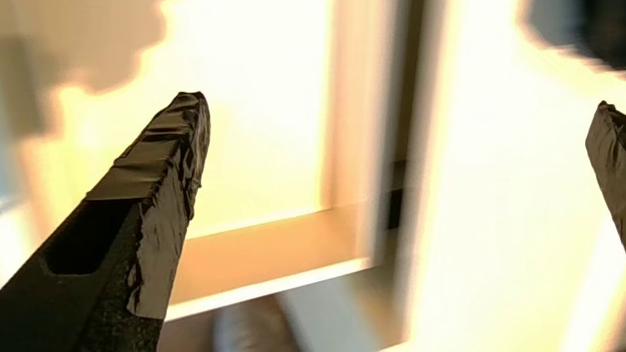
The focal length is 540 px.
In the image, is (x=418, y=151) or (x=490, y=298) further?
(x=490, y=298)

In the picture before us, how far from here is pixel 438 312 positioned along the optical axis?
381 millimetres

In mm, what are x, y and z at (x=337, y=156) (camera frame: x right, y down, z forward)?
(16, -13, 337)

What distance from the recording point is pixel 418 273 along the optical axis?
0.350 m

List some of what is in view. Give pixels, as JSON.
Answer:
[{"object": "drawer wall", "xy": [266, 247]}]

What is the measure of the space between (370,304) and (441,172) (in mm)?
108

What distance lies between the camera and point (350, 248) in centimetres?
33.8

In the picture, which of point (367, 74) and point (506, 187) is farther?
point (506, 187)

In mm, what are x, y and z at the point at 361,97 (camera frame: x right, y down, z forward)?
(27, -43, 291)

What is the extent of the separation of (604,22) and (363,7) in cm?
11.3

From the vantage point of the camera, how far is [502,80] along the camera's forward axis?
1.010ft

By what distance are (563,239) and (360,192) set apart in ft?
0.629

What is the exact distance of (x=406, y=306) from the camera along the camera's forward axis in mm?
362

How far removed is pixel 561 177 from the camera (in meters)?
0.371

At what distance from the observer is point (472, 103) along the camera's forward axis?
0.982 ft

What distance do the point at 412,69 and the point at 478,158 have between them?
0.080m

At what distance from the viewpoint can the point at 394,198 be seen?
31.7 centimetres
